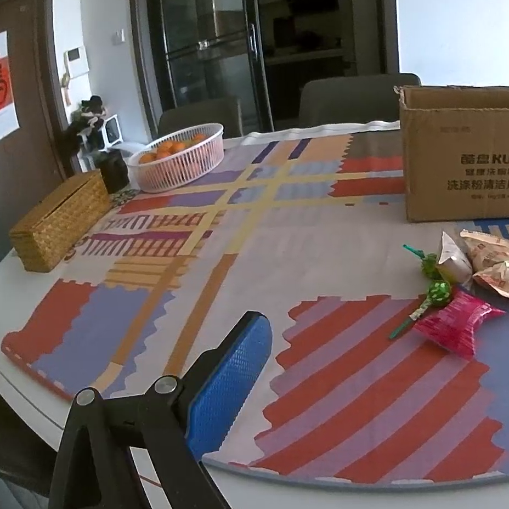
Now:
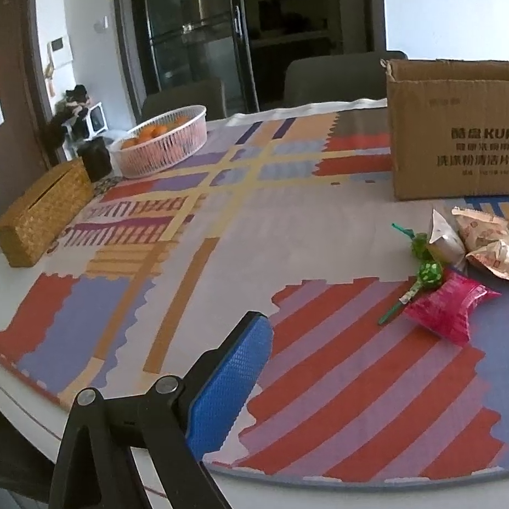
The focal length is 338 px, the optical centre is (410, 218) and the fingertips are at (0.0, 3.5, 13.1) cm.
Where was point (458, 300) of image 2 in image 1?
[465, 317]
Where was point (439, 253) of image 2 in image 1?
[448, 273]
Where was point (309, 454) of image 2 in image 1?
[321, 457]
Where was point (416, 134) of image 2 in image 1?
[427, 159]
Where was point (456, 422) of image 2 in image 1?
[460, 430]
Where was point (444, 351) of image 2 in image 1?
[451, 364]
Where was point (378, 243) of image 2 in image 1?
[390, 263]
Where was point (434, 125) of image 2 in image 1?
[444, 151]
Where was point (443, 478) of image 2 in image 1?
[446, 480]
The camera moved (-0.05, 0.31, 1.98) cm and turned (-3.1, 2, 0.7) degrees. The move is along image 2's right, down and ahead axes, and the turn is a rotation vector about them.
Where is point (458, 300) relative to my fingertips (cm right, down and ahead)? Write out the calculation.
Same point in image 1: (465, 317)
Lens distortion: small
Corrected for the turn = (465, 317) rotated by (3.1, -2, -0.7) degrees = (453, 296)
Disparity in x = 453 - 458 = -5 px, too small to triangulate
Depth: about 25.3 cm
Right of the camera: about 3.7 cm
Down from the camera: about 6.3 cm
From the fingertips = (right, down, depth) - fingertips = (3.7, 6.3, 25.3) - (0.0, 3.5, 13.1) = (3.7, 2.8, 12.2) cm
Would closing now pinch that exact spot? no
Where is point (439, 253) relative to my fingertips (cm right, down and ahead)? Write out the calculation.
Same point in image 1: (448, 273)
Lens distortion: small
Corrected for the turn = (448, 273) rotated by (3.1, -2, -0.7) degrees = (436, 254)
Disparity in x = 436 - 439 = -3 px, too small to triangulate
Depth: about 30.1 cm
Right of the camera = (x - centre x) * depth / focal length = (439 - 410) * 30.1 / 338 = 2.6 cm
Down from the camera = (y - centre y) * depth / focal length = (253 - 218) * 30.1 / 338 = 3.1 cm
From the fingertips = (right, down, depth) - fingertips = (2.6, 3.1, 30.1) - (0.0, 3.5, 13.1) = (2.6, -0.4, 17.0) cm
Would closing now pinch that exact spot? no
